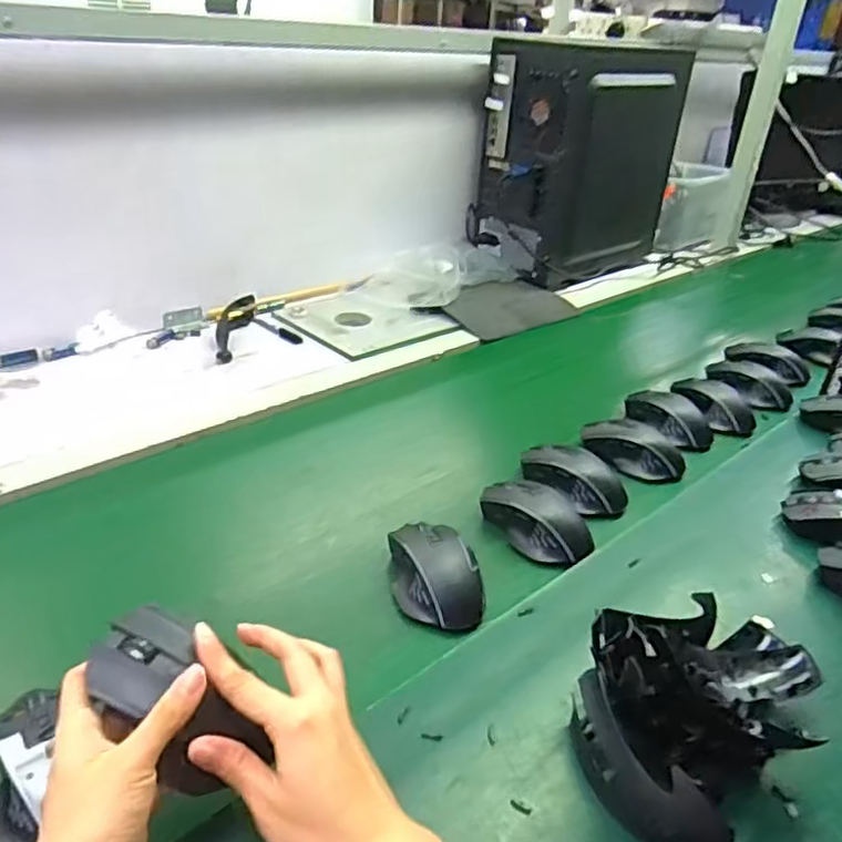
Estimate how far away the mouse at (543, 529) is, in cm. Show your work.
Edges: (497, 483), (576, 564)
Real size ≈ 10.7 cm
Size in the image = √((576 − 497)² + (564 − 483)²) = 113 px
Focal length ≈ 710 px
Depth = focal length × real size ÷ size in the image = 710 × 10.7 ÷ 113 = 67.2 cm
